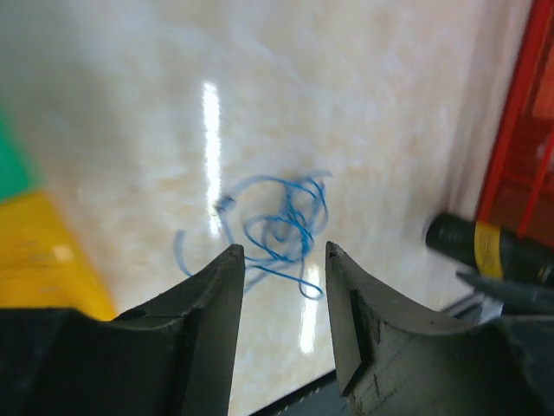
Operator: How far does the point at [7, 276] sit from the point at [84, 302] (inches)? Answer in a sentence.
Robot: A string stretched from the point at [84, 302] to the point at [7, 276] would measure 1.8 inches.
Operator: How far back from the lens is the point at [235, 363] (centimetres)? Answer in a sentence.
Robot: The distance from the camera to the point at [235, 363] is 32.1 centimetres.
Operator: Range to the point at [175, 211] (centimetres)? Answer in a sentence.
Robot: The point at [175, 211] has a depth from the camera of 23.4 centimetres.
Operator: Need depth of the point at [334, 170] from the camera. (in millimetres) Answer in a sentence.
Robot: From where the picture was taken, the point at [334, 170] is about 303 millimetres away.
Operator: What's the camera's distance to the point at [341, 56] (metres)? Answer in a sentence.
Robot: The point at [341, 56] sits 0.264 metres from the camera.
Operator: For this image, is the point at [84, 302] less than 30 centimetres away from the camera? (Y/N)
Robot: Y.
